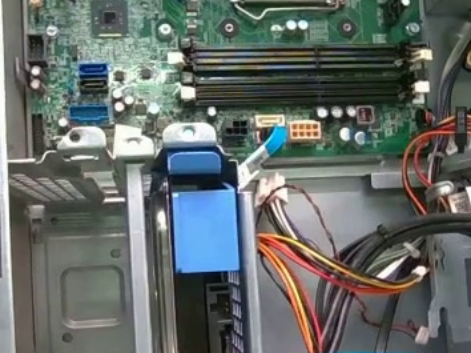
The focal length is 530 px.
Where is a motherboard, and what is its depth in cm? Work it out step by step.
Location: (246, 11)
Edges: (27, 22), (419, 22)
Size in the image = 419 − 27 = 392 px
Actual size ≈ 24.8 cm
Depth = focal length × actual size / size in the image = 530 × 24.8 / 392 = 33.5 cm
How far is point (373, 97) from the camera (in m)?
0.327
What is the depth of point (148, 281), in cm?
17.6
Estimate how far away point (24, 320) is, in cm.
28.8
